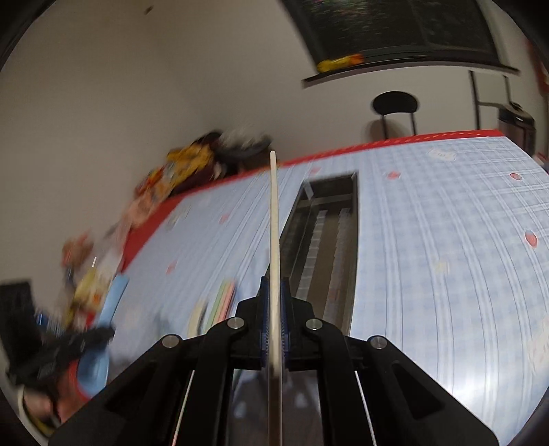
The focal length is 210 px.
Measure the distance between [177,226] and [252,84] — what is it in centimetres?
99.7

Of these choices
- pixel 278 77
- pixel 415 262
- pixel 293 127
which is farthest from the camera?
pixel 293 127

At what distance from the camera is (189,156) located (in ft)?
3.399

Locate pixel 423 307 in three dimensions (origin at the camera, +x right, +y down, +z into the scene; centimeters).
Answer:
(14.3, 7.6, 15.3)

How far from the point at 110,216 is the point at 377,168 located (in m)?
1.002

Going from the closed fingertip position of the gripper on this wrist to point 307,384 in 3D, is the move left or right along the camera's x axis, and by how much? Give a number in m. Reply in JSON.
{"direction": "right", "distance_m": 0.030}

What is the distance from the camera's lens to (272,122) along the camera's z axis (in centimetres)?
118.1

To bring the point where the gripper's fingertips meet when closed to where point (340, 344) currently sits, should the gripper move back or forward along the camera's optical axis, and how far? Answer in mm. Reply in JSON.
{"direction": "back", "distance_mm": 62}

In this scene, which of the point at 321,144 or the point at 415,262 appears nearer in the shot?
the point at 415,262

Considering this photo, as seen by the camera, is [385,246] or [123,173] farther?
[123,173]

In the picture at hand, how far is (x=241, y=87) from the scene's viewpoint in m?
1.070

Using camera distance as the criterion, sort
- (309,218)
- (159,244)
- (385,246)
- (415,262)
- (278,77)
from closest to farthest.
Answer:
(415,262), (385,246), (309,218), (159,244), (278,77)

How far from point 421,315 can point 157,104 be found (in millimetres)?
1436

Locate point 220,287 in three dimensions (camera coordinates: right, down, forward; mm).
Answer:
(-78, 87, 297)

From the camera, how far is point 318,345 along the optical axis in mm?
71

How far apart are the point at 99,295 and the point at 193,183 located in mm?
645

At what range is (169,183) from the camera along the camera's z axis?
89.9 cm

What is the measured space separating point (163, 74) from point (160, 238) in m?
1.204

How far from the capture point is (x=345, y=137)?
1.115 metres

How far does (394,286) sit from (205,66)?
1.477 m

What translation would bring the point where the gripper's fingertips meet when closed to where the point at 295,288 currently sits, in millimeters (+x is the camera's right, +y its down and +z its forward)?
(25, 35, 112)

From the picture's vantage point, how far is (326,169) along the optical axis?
438 mm

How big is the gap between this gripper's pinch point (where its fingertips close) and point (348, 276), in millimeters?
127

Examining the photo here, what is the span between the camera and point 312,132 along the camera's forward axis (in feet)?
3.805

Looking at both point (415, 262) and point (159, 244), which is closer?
point (415, 262)

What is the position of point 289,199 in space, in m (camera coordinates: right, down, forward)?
(0.030, -0.055, 0.405)

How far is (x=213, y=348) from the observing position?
2.51 inches
